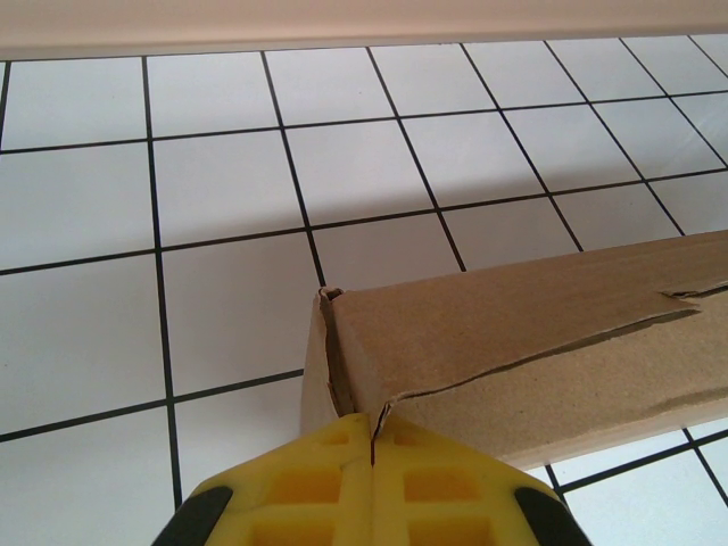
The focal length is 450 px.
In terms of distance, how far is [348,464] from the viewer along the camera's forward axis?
7.1 cm

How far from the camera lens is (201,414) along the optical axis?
246 millimetres

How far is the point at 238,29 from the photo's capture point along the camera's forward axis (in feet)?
1.347

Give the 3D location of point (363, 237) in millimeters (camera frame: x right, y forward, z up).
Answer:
(1, 320, 27)

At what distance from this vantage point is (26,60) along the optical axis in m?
0.360

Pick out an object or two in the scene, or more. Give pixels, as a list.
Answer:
- box [512, 342]

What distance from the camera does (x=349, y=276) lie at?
0.989 feet

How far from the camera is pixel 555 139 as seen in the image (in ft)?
1.314

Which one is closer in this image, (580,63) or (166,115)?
(166,115)

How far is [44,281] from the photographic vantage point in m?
0.270

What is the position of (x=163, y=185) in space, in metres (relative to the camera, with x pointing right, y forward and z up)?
(-0.141, 0.317, 0.063)

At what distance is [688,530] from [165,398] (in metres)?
0.302

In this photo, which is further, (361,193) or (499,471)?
(361,193)

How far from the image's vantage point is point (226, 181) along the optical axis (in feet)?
1.072

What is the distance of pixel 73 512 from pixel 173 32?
0.379 m

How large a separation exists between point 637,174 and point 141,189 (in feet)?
1.333

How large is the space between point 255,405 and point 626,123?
42.0 centimetres

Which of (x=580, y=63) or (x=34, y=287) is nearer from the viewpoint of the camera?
(x=34, y=287)
